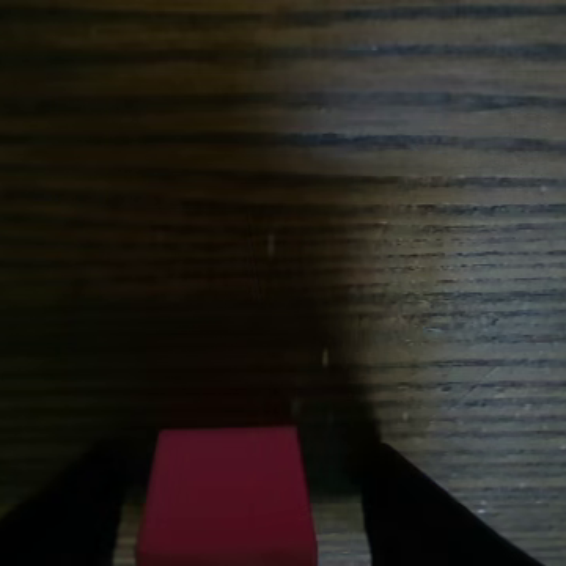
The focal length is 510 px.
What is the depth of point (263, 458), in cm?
8.5
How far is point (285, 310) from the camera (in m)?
0.086
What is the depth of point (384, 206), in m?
0.079
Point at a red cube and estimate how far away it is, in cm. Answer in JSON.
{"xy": [227, 518], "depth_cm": 7.5}
